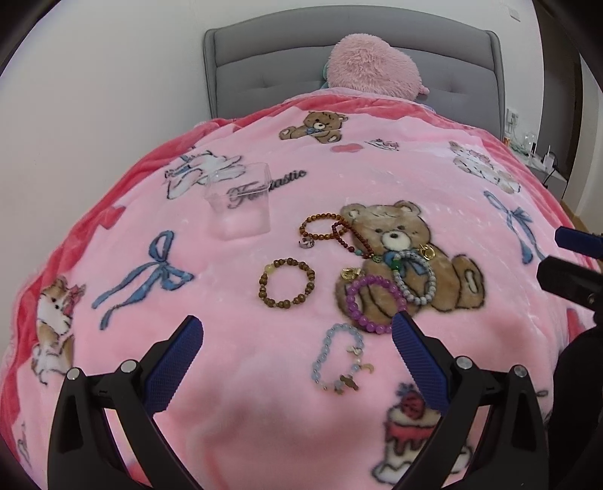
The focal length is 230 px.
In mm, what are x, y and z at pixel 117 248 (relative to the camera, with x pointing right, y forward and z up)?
(-343, 341, 9)

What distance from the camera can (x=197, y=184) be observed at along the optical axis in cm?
43.2

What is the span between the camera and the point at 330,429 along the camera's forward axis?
14.7cm

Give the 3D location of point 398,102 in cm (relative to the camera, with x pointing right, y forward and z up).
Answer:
(37.3, 66.8, 55.8)

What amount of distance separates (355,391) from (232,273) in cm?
20.0

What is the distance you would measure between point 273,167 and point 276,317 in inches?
13.61

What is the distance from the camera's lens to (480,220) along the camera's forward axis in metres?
0.299

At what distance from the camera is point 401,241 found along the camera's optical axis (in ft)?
0.958

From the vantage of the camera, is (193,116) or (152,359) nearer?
(152,359)

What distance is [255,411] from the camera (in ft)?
0.532

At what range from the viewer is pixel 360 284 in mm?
248

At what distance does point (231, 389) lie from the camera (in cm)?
17.6

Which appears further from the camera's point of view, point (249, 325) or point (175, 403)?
point (249, 325)

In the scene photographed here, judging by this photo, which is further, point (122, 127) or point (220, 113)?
point (220, 113)

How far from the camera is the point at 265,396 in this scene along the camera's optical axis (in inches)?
6.78

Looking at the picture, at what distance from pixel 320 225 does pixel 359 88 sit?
73.2 cm

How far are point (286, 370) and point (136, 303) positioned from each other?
20.9cm

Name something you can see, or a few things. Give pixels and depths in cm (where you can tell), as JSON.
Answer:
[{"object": "pink printed blanket", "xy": [241, 377], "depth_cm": 18.6}, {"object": "pale blue bracelet", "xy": [337, 358]}, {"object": "plush pink cushion", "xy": [373, 68], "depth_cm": 65.0}, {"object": "grey headboard", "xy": [264, 64], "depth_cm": 84.9}, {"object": "clear plastic box", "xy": [241, 200]}, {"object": "wooden bracelet", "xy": [286, 283]}]
